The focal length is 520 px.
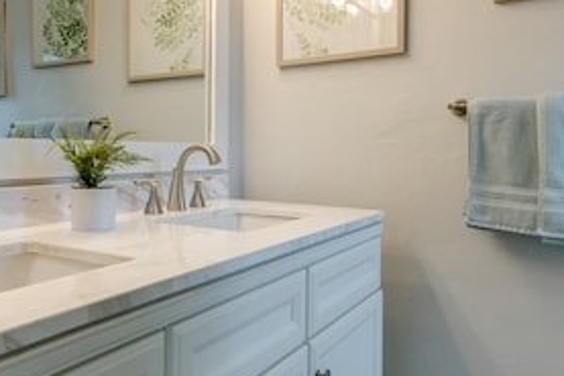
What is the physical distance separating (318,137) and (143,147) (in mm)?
576

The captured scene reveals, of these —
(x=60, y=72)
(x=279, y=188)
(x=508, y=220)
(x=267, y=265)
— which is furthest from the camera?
(x=279, y=188)

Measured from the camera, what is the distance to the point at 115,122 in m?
1.32

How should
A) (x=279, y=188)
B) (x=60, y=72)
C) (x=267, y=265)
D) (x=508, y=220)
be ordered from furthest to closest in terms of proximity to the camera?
(x=279, y=188)
(x=508, y=220)
(x=60, y=72)
(x=267, y=265)

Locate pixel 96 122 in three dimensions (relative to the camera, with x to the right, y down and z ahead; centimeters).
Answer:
(-48, -17, 126)

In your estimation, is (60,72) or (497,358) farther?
(497,358)

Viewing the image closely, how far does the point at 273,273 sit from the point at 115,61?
76 cm

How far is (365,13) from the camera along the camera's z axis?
1576 mm

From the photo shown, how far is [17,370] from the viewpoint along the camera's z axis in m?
0.47

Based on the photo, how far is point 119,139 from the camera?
123 centimetres

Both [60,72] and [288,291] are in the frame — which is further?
[60,72]

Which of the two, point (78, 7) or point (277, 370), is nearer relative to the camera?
point (277, 370)

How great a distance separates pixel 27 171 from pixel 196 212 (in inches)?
19.1

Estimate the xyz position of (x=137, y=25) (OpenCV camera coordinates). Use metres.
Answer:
(-0.41, -0.46, 1.39)

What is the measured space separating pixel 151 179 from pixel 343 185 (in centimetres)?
60

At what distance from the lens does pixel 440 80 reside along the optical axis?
1.52 metres

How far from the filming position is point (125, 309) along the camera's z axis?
0.60 m

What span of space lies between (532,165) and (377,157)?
40 centimetres

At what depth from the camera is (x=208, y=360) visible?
2.49ft

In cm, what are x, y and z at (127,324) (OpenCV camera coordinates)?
(-19, 16, 61)

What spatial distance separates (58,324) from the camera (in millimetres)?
508

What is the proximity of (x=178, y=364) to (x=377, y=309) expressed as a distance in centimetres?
84

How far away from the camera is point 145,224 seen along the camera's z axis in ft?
3.90
